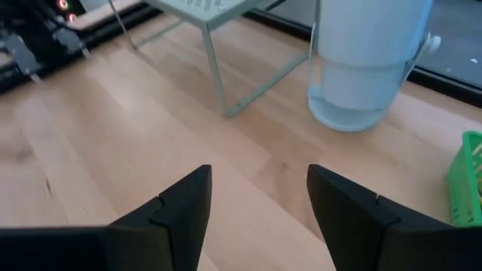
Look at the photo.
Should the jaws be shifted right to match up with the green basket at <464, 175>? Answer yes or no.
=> yes
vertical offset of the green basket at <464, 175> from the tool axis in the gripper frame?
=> down 0.063 m
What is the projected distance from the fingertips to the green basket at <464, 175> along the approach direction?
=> ~0.110 m
